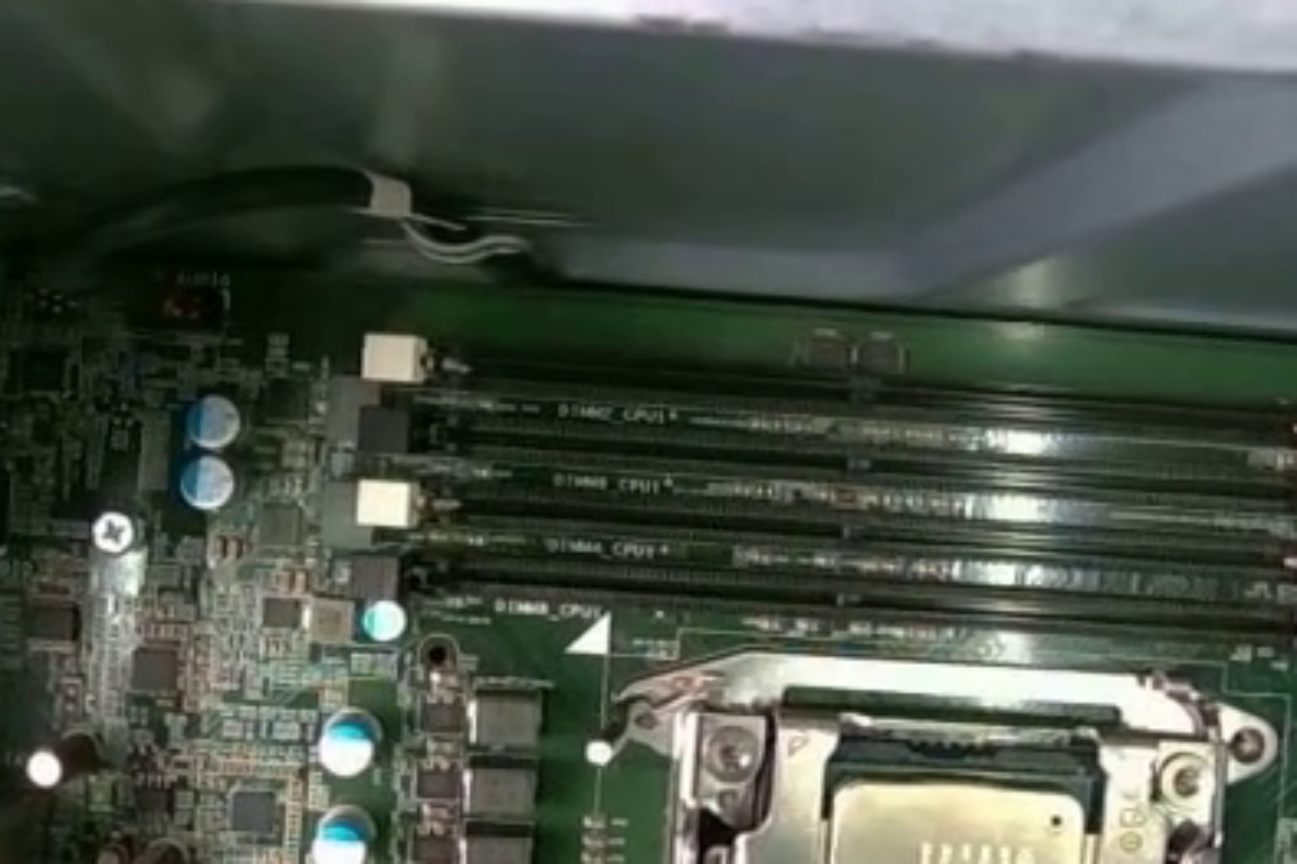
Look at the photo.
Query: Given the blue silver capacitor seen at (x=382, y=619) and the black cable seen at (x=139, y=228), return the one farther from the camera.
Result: blue silver capacitor
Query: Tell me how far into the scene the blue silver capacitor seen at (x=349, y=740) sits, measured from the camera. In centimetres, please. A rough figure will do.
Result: 19
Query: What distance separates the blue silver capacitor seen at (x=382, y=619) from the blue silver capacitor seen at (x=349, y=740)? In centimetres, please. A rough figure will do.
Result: 2
